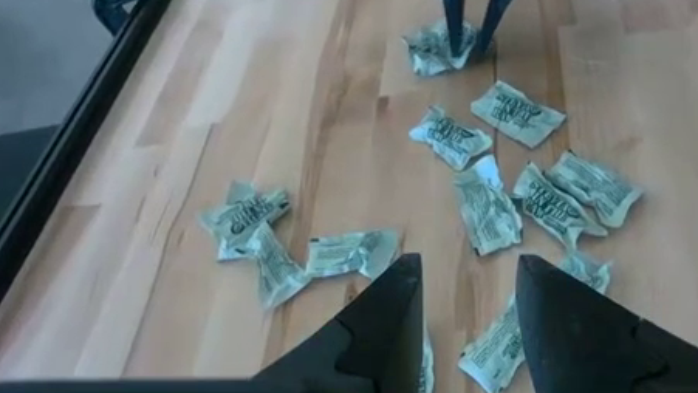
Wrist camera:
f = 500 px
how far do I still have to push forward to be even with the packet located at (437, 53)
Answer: about 287 mm
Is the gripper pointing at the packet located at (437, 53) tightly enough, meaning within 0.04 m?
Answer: yes
